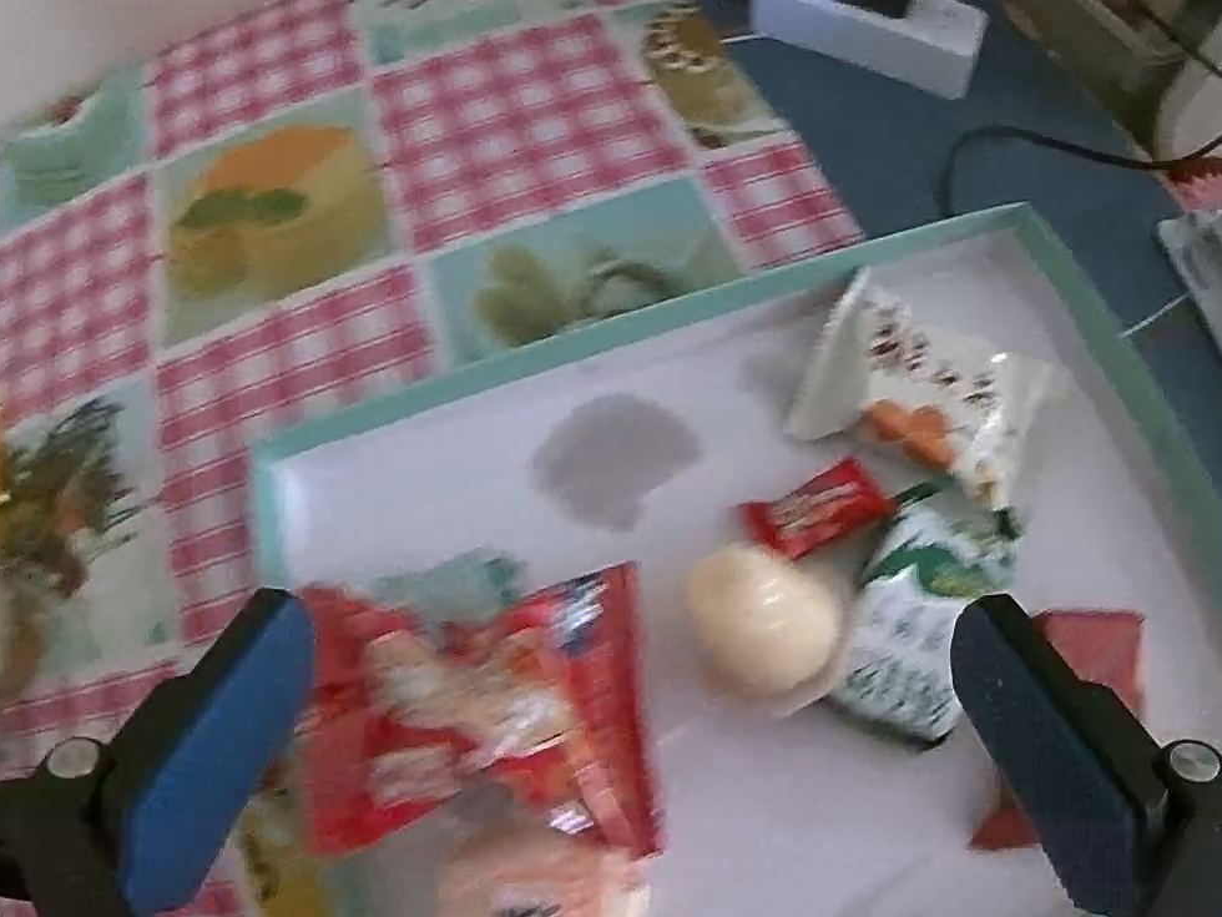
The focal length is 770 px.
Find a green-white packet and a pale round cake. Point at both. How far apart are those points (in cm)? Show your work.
Green-white packet: at (914, 640), depth: about 19.3 cm
Pale round cake: at (758, 621), depth: about 18.5 cm
Gap across the image: about 4.7 cm
Depth gap = 19.3 - 18.5 = 0.8 cm
Straight-line distance = sqrt(gap across the image^2 + depth gap^2) = sqrt(4.7^2 + 0.8^2) = 4.8 cm
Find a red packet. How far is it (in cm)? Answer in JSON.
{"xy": [478, 703], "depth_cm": 15.0}
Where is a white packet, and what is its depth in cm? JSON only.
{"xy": [927, 394], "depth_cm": 23.6}
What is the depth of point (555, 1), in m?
0.374
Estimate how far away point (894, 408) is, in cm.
23.4
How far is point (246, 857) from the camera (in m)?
0.191
